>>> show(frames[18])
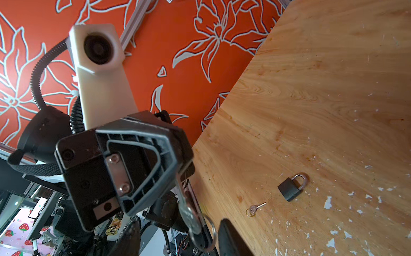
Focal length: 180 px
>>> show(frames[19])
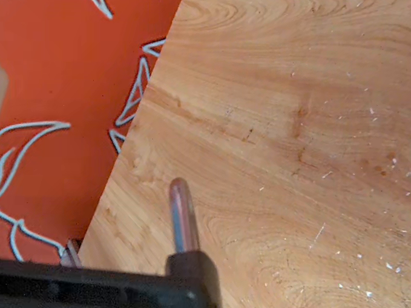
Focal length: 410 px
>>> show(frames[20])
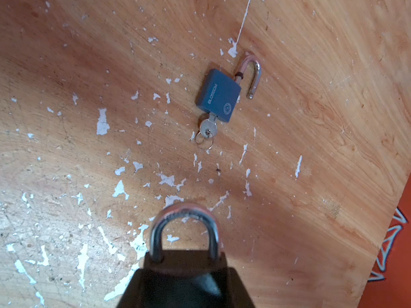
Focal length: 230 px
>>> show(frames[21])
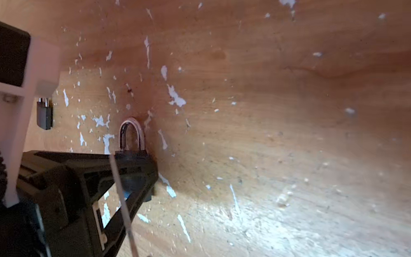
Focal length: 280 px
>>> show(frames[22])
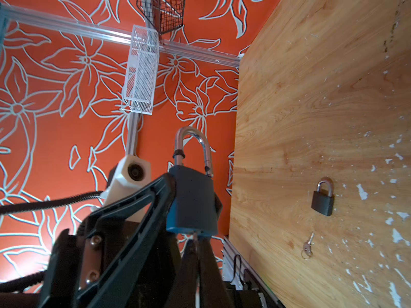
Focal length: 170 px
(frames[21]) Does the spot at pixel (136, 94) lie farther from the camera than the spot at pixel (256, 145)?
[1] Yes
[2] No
1

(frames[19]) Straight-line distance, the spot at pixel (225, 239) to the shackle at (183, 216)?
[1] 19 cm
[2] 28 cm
2

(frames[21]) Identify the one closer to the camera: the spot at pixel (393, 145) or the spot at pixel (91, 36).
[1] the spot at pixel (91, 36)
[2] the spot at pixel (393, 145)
2

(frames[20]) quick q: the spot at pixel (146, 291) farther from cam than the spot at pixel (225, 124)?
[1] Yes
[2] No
2

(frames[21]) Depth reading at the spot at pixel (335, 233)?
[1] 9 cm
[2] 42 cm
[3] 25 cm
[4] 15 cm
4

